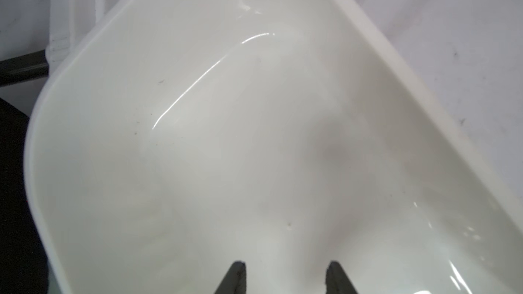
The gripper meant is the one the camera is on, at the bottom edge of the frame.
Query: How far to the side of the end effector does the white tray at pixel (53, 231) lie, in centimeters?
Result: left 10.7 centimeters
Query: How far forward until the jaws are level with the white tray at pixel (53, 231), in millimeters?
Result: ~20 millimeters
